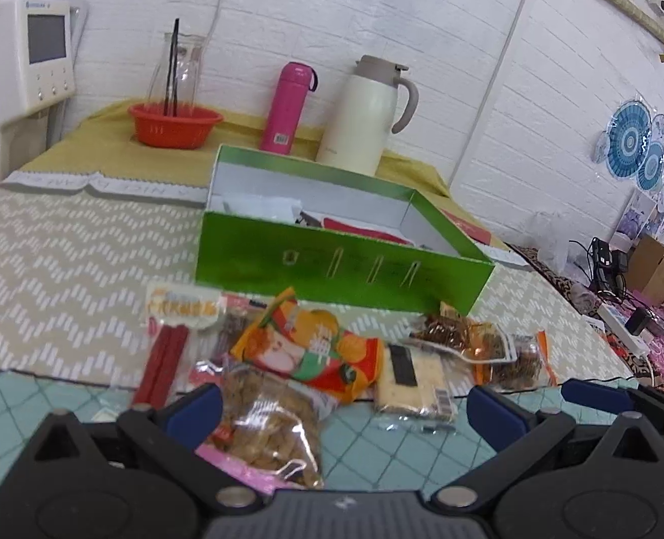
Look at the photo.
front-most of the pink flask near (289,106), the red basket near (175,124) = the red basket
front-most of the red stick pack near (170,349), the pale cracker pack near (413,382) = the red stick pack
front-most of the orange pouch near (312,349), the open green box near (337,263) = the orange pouch
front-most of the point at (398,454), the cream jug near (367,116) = the point at (398,454)
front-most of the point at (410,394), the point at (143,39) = the point at (410,394)
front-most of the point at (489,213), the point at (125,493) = the point at (125,493)
